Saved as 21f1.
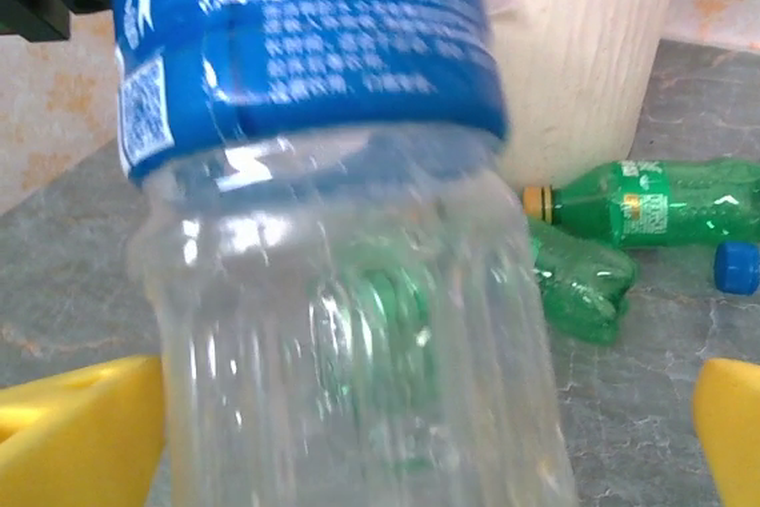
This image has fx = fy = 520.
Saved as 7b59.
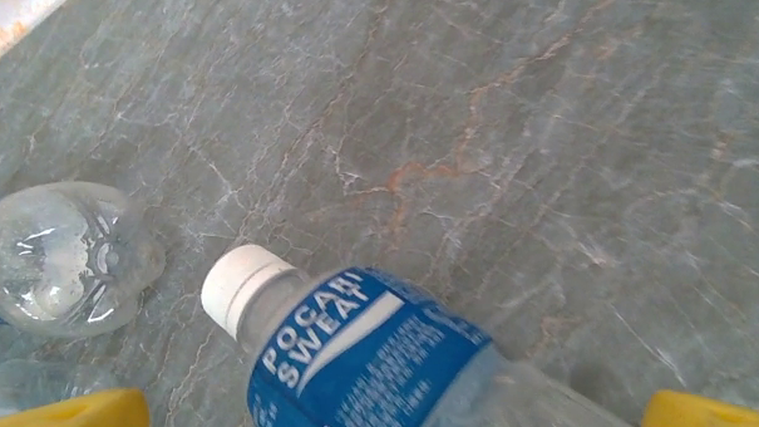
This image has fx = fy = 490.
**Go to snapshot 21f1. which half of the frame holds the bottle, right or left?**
right

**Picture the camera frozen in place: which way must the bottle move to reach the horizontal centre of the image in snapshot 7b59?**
right

